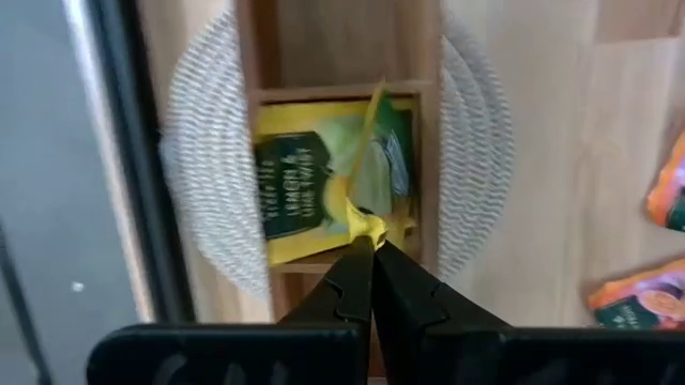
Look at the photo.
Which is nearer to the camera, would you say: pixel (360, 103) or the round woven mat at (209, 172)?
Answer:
pixel (360, 103)
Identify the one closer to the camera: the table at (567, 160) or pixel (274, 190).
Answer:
pixel (274, 190)
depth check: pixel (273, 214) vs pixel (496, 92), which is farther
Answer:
pixel (496, 92)
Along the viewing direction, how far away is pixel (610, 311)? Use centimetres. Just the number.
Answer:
20.3
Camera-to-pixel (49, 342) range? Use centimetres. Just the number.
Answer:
138.9
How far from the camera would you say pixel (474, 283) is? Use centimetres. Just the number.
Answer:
21.0
